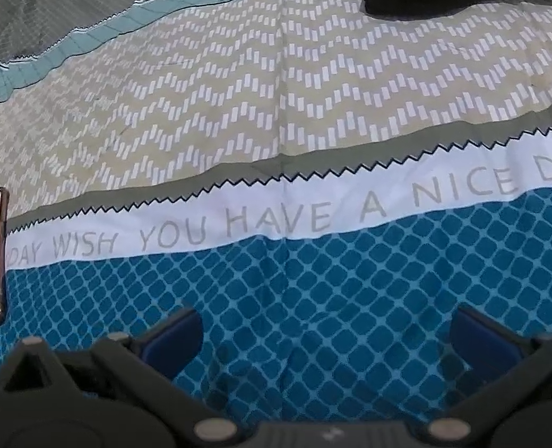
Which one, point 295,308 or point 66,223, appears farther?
point 66,223

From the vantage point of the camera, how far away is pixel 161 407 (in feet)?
0.226

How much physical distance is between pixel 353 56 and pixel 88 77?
0.333m

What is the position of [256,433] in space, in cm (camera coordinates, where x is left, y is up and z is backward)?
(0.4, -3.6, -6.1)

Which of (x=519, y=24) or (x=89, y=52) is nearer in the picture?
(x=519, y=24)

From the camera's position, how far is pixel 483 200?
0.660 feet

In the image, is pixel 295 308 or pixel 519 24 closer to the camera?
pixel 295 308

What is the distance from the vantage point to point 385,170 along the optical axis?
235 millimetres

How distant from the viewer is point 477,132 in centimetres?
22.5

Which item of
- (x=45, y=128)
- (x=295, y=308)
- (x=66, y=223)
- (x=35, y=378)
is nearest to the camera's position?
(x=35, y=378)

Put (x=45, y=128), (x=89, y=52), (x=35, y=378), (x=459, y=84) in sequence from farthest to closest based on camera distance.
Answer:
(x=89, y=52)
(x=45, y=128)
(x=459, y=84)
(x=35, y=378)

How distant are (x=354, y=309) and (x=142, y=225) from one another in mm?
165

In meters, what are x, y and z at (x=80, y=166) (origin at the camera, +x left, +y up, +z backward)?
(0.184, 0.052, -0.335)

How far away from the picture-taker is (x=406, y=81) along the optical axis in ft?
0.881

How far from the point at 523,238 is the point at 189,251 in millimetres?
200

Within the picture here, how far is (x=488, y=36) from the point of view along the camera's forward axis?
26.6 cm

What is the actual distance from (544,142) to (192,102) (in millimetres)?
279

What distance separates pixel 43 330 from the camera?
242 mm

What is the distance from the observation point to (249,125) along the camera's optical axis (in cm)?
29.3

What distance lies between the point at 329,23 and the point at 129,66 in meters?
0.225

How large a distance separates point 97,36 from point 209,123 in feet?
1.169

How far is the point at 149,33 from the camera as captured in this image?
438mm

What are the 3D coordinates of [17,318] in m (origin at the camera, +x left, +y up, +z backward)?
(0.207, -0.073, -0.257)
